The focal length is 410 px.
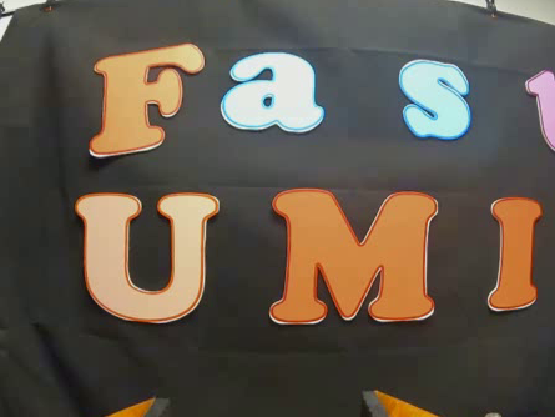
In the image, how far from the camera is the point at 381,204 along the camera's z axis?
0.84 meters

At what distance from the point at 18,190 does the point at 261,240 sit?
60.2 cm

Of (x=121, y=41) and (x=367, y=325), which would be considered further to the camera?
(x=121, y=41)

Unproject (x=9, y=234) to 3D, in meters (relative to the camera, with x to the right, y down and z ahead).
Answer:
(-0.626, 0.063, 0.780)

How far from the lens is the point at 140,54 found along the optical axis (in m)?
0.90

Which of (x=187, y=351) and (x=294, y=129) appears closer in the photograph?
(x=187, y=351)

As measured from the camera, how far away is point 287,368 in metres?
0.78

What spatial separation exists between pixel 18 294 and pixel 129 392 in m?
0.36

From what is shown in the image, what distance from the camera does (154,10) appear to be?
94.5cm

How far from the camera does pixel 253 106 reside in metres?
0.88

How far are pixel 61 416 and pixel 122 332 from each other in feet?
1.07

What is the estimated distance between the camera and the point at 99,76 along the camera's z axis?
88.6 centimetres

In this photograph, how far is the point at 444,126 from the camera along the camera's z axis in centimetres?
87.9

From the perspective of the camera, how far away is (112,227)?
80.6cm

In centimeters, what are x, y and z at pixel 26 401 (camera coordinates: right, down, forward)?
(-58.7, 51.4, 69.9)

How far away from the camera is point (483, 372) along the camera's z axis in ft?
2.63

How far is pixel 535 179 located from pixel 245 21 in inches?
34.63

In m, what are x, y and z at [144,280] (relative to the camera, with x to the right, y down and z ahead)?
(-0.280, 0.171, 0.793)

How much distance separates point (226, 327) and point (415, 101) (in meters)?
0.73

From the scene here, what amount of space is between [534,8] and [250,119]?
6.115 feet

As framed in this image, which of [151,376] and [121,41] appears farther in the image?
[121,41]
